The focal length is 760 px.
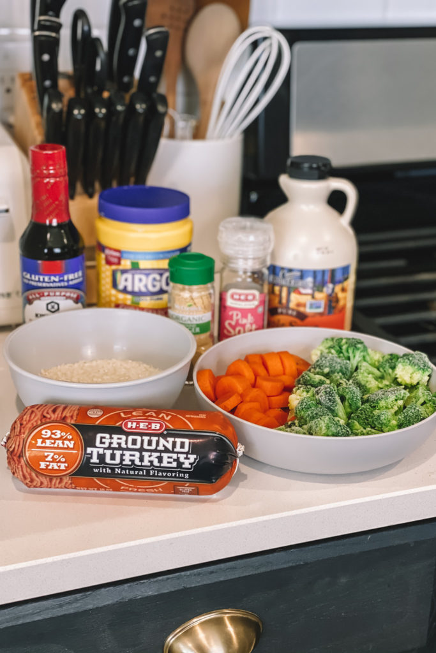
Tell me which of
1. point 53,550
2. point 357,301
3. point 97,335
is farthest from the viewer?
point 357,301

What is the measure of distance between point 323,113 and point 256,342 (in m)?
0.59

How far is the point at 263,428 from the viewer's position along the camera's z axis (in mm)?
698

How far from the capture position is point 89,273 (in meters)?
1.05

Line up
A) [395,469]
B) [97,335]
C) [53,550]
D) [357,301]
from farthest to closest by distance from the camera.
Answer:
1. [357,301]
2. [97,335]
3. [395,469]
4. [53,550]

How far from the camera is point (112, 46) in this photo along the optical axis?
1.04 meters

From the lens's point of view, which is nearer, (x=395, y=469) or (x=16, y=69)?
(x=395, y=469)

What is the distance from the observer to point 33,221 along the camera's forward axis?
87cm

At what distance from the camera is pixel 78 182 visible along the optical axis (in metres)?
1.05

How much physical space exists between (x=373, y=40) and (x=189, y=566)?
1.01 meters

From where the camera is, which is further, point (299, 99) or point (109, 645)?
point (299, 99)

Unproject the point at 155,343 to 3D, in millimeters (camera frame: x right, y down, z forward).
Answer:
(-72, 20, 875)

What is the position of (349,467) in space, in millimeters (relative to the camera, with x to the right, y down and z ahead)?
(124, 133, 713)

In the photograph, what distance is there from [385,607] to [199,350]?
0.35m

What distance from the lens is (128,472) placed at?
672 mm

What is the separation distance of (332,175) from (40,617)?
93 cm

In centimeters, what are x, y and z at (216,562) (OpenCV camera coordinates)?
(0, 21, 69)

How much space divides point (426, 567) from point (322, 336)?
28cm

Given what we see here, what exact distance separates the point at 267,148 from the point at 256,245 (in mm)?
443

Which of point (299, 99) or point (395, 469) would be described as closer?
point (395, 469)

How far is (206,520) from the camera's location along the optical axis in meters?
0.67

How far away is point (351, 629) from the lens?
765 millimetres

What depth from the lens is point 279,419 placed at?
2.53 feet
